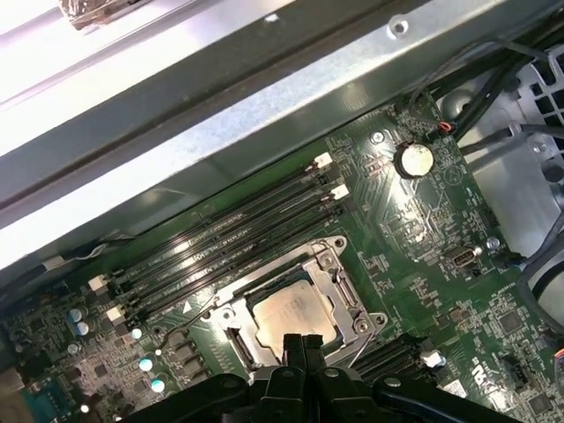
Prompt: So how far away from us is the cpu cover @ (343, 284) in this picture in inches?
Response: 8.4 inches

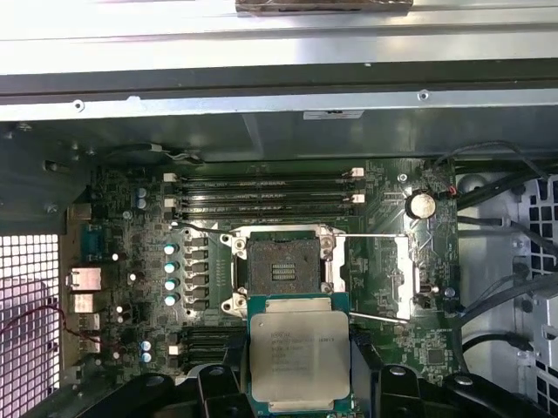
Prompt: So how far away from us is the spot at (95, 290) in this picture in inches?
Response: 10.3 inches

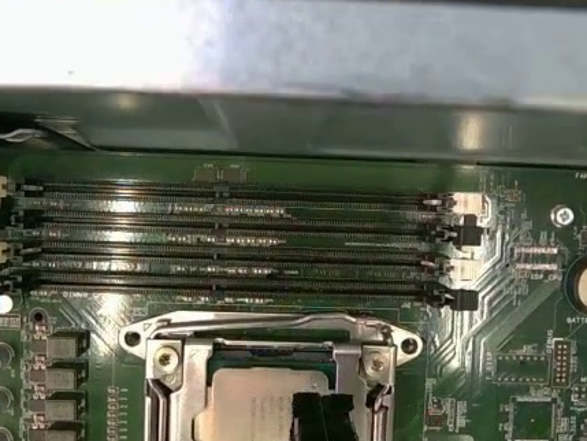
Prompt: So how far away from us is the cpu cover @ (263, 336) in this picture in inches?
Response: 7.2 inches

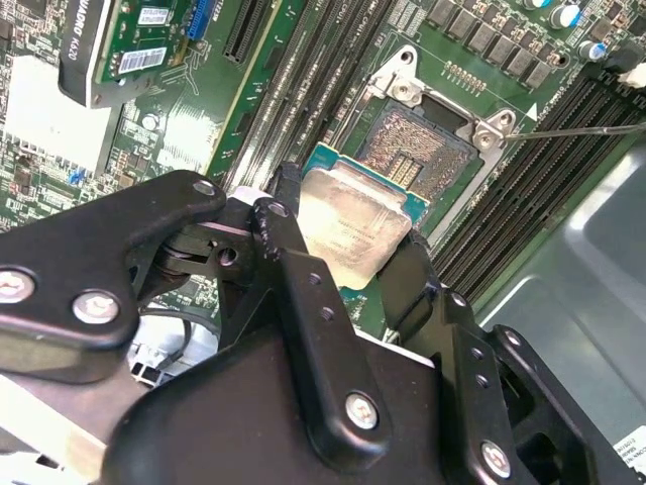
Prompt: So how far away from us is the thin locking lever @ (581, 129) in this picture in inches?
Response: 6.3 inches

